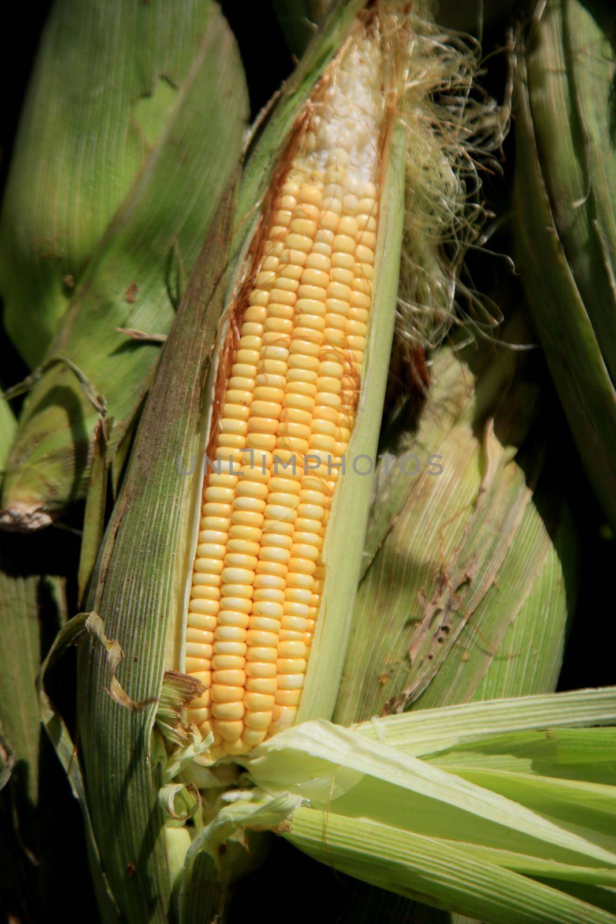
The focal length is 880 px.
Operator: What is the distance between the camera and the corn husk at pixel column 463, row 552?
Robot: 255 mm
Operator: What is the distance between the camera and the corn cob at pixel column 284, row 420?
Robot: 230 mm
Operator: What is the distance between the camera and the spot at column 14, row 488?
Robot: 254 mm
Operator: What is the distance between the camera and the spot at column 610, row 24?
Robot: 256 mm
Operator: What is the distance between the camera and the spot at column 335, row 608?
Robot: 228 mm
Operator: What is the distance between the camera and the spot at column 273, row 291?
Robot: 236 mm
